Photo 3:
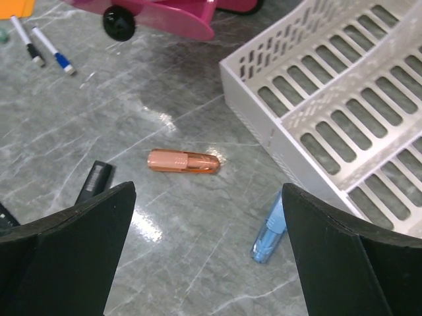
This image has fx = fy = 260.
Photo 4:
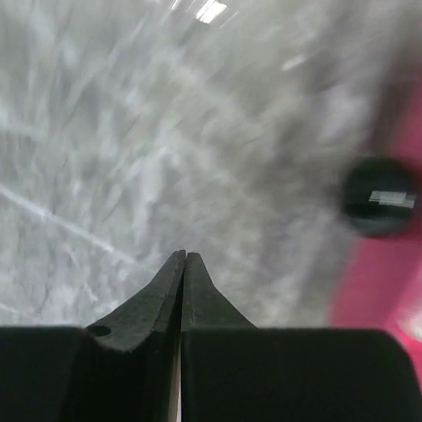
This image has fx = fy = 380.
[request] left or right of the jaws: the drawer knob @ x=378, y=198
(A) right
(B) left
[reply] (A)
